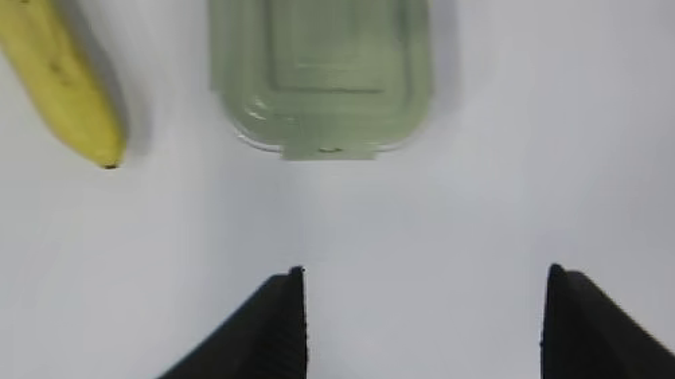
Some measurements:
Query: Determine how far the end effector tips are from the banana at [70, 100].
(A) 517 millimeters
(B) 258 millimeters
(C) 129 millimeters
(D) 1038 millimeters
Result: (B)
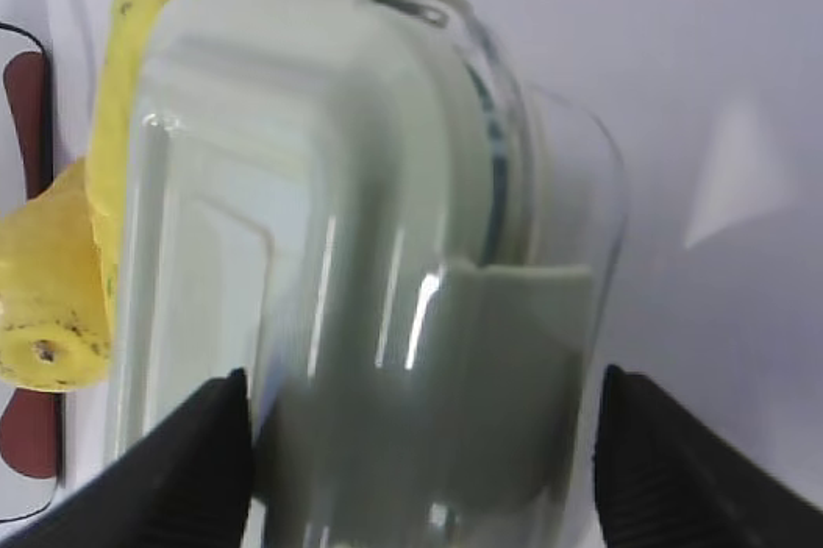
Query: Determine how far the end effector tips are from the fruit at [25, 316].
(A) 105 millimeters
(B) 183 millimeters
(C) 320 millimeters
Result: (B)
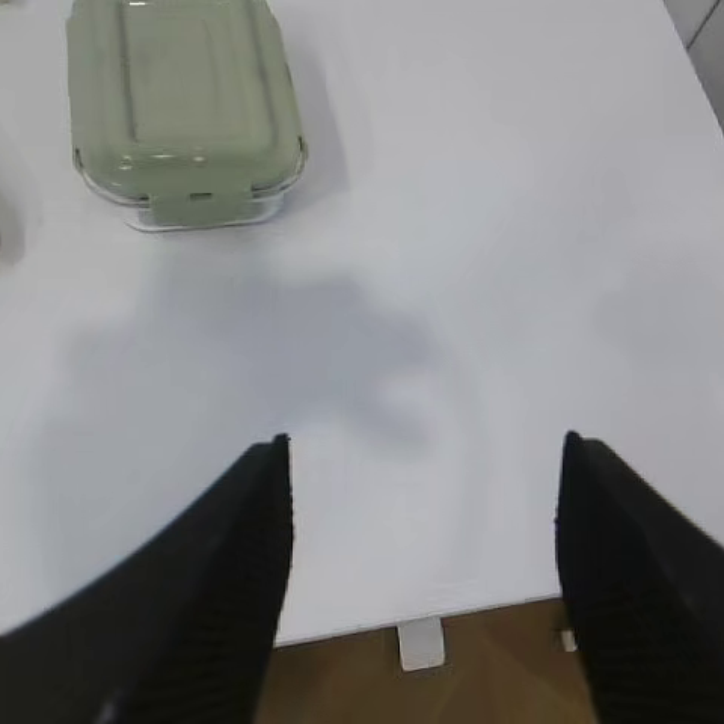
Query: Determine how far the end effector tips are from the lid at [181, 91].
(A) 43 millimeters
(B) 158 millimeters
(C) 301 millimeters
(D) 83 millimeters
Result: (C)
